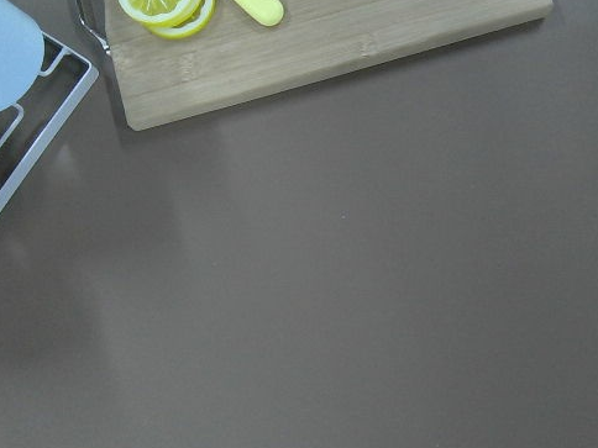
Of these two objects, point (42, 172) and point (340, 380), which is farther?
point (42, 172)

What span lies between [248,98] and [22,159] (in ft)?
0.58

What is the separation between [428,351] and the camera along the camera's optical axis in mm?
403

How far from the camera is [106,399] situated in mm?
414

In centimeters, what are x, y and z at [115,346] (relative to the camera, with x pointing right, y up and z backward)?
(-13.2, -8.8, -42.0)

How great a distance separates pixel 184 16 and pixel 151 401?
279mm

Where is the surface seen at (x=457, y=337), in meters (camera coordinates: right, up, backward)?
(0.113, -0.081, -0.403)

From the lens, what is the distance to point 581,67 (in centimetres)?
42.8

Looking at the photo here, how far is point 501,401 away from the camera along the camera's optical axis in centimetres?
39.4

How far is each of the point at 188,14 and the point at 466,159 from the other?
23.0 centimetres

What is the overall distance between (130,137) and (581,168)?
0.34 metres

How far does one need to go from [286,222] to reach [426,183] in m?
0.11

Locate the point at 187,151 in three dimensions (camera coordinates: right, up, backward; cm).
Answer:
(-8.4, 5.5, -44.0)

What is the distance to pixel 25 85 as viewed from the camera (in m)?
0.36

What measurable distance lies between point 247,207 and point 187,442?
6.76 inches

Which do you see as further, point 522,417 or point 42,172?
point 42,172

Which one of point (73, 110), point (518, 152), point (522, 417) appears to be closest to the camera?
point (522, 417)

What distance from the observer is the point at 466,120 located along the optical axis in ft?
1.40

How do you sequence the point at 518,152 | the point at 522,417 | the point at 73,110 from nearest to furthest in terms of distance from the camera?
the point at 522,417 < the point at 518,152 < the point at 73,110

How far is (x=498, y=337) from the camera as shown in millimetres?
401

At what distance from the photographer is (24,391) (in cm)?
42.0

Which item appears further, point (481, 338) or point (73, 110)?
point (73, 110)

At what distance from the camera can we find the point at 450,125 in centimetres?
42.8
